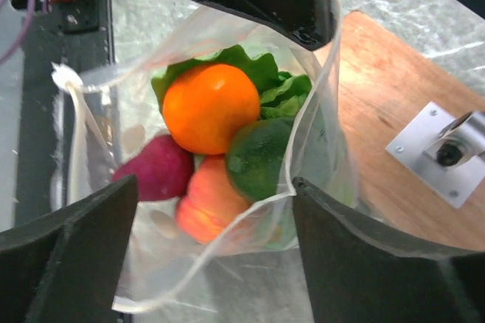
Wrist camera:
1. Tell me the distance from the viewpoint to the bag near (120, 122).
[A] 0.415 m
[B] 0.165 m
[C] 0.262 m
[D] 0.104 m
[A] 0.415 m
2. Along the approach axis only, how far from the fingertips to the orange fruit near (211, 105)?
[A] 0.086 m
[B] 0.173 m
[A] 0.086 m
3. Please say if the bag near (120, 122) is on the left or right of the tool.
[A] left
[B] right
[A] left
